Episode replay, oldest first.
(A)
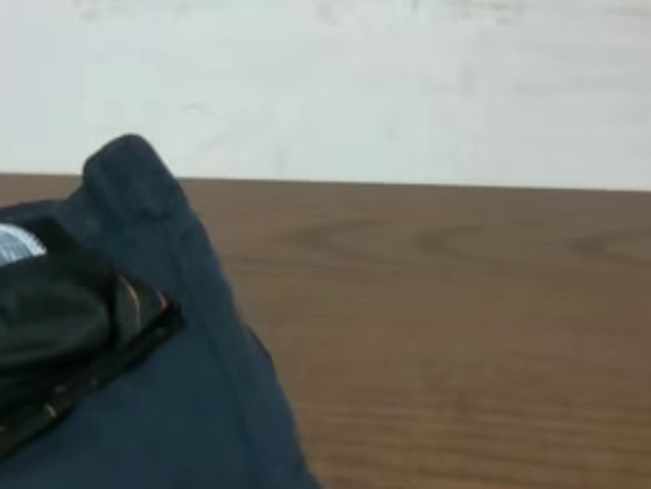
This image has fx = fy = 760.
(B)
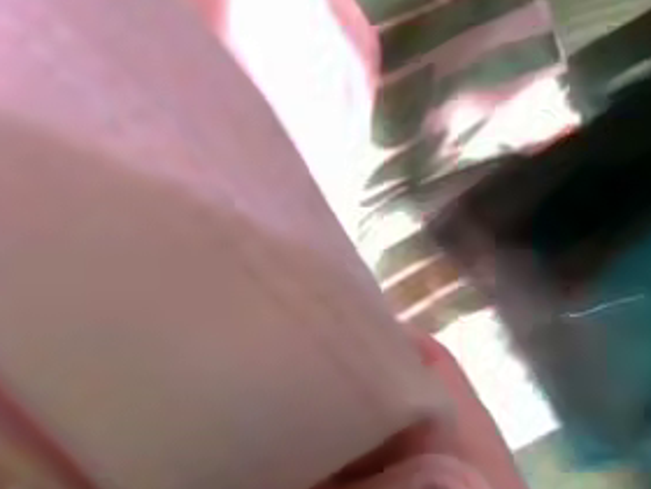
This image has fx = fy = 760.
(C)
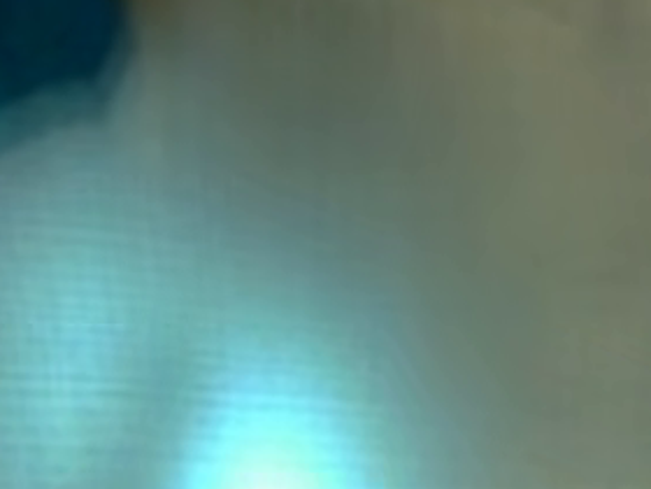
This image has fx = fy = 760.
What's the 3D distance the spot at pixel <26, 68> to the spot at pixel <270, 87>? 63 millimeters
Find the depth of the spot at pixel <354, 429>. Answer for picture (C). 254 millimeters
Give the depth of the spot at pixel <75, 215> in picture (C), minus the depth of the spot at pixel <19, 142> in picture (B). 146 millimeters
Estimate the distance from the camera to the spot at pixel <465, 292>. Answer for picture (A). 469 millimeters
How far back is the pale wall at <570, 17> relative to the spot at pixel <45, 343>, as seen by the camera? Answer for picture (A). 283 millimeters
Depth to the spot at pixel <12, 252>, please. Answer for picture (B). 74 millimeters
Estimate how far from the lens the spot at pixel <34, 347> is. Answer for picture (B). 75 millimeters
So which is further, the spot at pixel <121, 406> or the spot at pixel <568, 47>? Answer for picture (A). The spot at pixel <568, 47>
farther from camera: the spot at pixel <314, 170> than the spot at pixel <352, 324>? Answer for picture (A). Yes
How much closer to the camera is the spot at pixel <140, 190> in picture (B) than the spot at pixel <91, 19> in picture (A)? 504 millimeters
